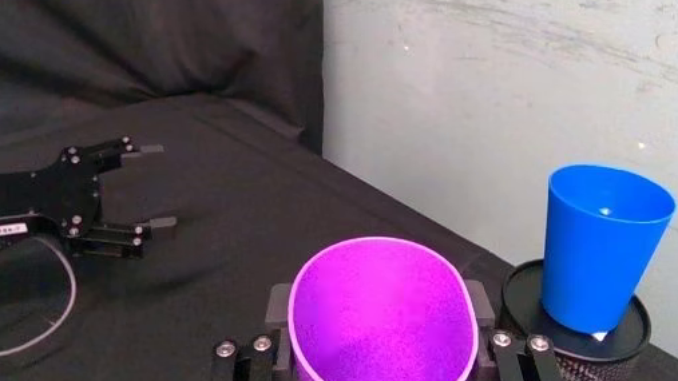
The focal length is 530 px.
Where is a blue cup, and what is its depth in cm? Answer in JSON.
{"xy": [590, 280], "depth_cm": 28.0}
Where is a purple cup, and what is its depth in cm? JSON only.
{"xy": [383, 322], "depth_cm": 16.9}
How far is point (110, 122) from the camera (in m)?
0.779
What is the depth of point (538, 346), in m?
0.137
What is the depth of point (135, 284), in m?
0.468
